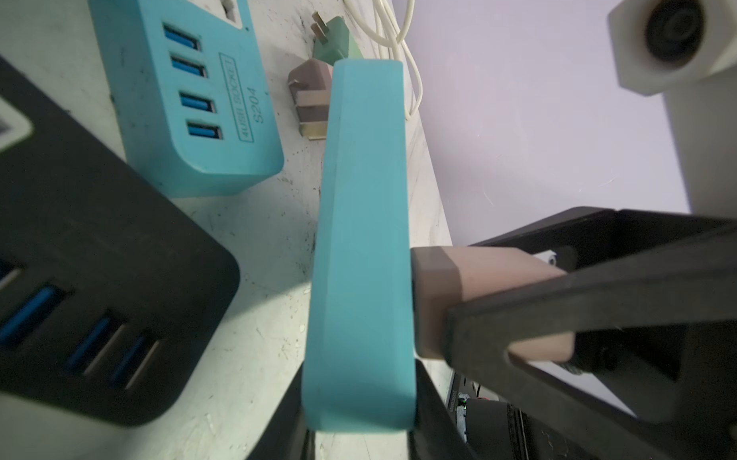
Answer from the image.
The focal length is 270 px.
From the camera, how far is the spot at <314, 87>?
17.7cm
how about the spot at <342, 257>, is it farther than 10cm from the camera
no
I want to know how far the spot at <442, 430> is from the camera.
6.5cm
